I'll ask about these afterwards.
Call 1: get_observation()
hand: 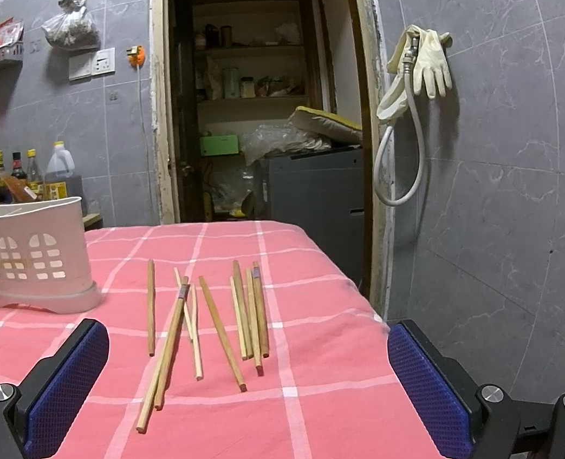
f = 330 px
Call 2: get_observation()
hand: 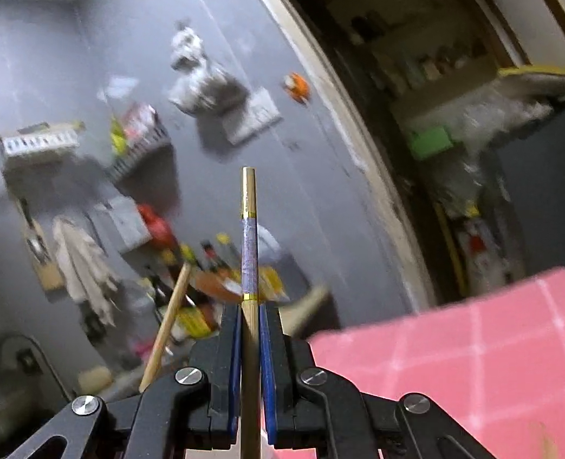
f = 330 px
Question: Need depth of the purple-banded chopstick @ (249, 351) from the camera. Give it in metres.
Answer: 0.105 m.

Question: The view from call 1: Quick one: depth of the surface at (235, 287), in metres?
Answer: 0.392 m.

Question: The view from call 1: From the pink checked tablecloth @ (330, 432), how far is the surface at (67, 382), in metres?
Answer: 0.155 m.

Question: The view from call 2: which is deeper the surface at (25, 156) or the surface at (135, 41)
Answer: The surface at (135, 41).

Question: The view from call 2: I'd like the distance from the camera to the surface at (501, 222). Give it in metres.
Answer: 1.323 m.

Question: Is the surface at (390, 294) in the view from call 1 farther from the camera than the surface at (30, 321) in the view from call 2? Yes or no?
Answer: Yes.

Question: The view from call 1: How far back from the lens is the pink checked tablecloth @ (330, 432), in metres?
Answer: 0.171 m.

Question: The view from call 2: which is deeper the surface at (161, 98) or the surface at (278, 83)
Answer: The surface at (161, 98).

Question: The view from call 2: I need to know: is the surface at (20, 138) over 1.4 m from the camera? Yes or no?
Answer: No.

